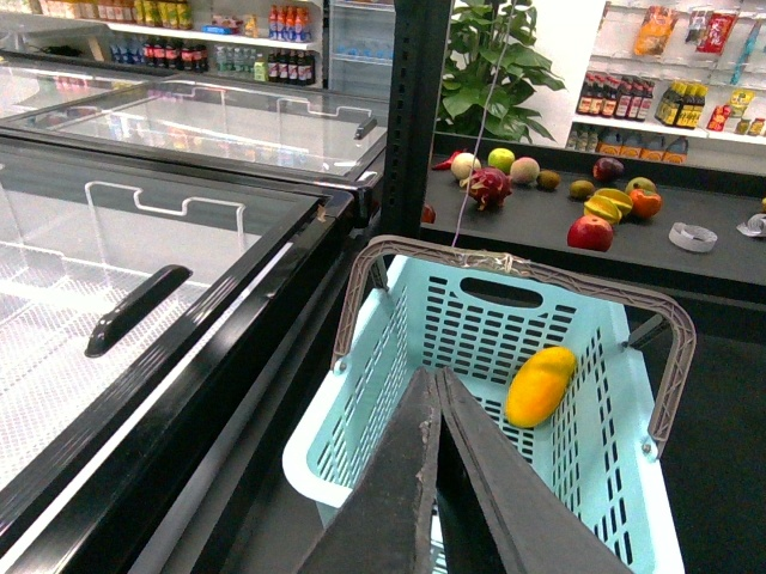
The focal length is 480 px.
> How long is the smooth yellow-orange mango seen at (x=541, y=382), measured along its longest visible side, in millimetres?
117 millimetres.
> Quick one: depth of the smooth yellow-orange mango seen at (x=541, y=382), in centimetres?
61.4 centimetres.
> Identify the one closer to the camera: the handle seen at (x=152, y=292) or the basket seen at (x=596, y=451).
The basket.
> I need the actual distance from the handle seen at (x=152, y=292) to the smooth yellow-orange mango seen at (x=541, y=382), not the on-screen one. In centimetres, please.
49.6 centimetres.
